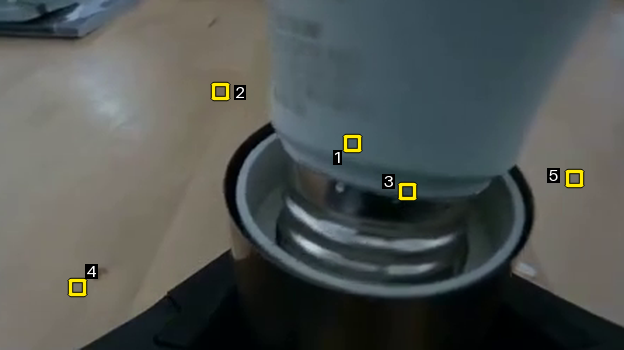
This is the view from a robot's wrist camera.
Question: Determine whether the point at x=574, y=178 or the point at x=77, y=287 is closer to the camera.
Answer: That would be the point at x=77, y=287.

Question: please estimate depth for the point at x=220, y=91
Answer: About 0.256 metres from the camera.

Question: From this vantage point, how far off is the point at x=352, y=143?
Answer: The point at x=352, y=143 sits about 0.058 metres away.

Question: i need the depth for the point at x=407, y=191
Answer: It's 0.061 metres away.

